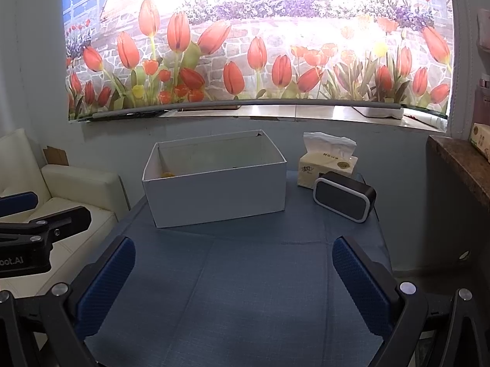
Q1. To pick up the white box @ 227,176, how wide is it across (cm)? Number only.
A1. 28.0

Q2. Can you see whether the tissue pack @ 329,154 or the white box @ 227,176 is farther from the camera?
A2. tissue pack

